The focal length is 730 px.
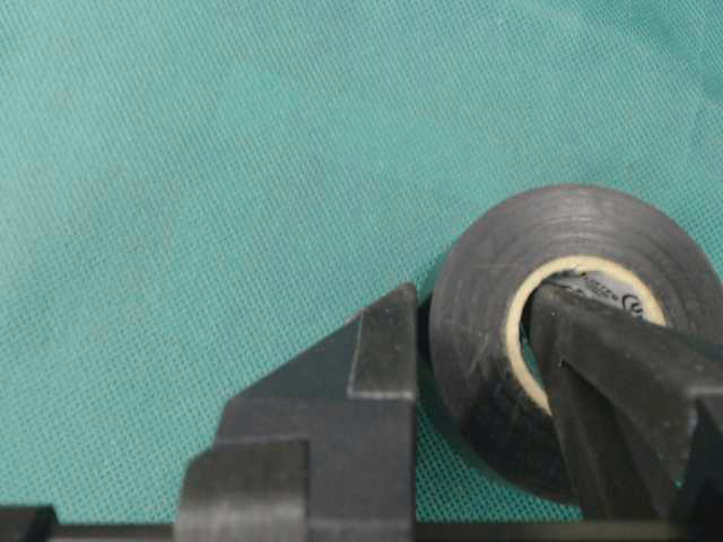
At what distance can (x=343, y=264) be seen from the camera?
17.4cm

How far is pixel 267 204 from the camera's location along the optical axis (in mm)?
173

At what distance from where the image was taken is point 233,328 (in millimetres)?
167

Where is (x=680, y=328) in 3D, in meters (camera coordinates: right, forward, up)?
(0.072, 0.163, -0.010)

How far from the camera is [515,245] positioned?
0.161 meters

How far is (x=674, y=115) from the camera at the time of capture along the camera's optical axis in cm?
19.3

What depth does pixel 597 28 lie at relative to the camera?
7.67 inches

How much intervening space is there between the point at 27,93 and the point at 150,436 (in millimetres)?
84

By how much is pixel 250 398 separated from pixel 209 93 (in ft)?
0.361

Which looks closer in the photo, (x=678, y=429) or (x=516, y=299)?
(x=678, y=429)

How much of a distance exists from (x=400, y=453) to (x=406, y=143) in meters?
0.116

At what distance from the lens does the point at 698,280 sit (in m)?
0.166

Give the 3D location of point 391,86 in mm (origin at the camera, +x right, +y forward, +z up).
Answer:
(9, 183, 49)

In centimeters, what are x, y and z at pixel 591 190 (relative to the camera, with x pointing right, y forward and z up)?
(5.3, 16.5, 2.1)

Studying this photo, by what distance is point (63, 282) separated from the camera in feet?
0.536

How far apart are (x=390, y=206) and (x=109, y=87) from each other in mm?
72

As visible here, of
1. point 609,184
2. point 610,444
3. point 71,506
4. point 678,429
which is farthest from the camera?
point 609,184

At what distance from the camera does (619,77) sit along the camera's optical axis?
19.3 cm

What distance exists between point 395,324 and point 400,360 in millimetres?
20

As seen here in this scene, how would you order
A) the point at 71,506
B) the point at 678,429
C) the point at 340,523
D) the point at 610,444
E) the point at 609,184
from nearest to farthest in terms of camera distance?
the point at 340,523 → the point at 678,429 → the point at 610,444 → the point at 71,506 → the point at 609,184

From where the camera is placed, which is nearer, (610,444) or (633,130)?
(610,444)

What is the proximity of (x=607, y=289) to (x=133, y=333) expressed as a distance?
10.8 centimetres
